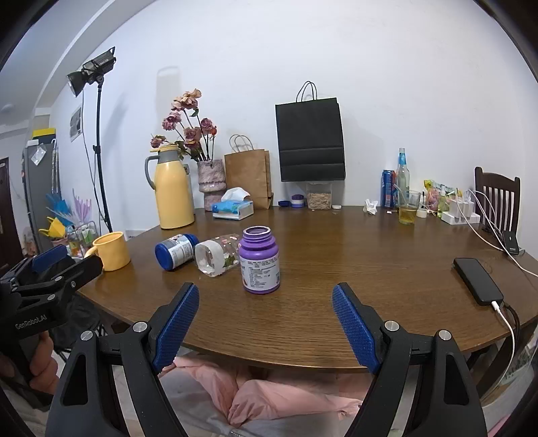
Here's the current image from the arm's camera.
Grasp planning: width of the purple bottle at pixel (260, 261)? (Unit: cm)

6.0

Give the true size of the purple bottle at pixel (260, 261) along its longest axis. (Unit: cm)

10.8

